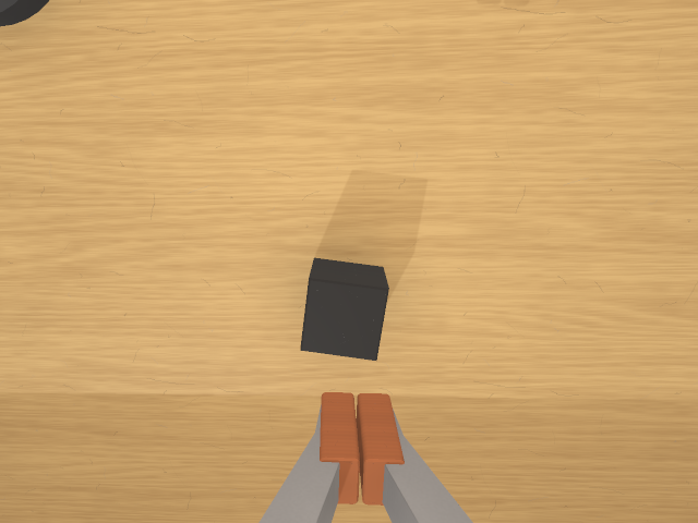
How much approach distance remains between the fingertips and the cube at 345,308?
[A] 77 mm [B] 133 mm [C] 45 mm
A
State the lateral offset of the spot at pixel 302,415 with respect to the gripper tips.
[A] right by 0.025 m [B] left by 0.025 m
B
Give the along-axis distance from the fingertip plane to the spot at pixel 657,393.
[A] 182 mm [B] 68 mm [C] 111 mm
C
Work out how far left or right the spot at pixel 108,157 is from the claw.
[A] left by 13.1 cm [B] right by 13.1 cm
A
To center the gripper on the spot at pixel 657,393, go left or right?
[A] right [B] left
A
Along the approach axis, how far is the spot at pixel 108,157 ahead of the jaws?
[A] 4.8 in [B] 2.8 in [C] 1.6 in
A
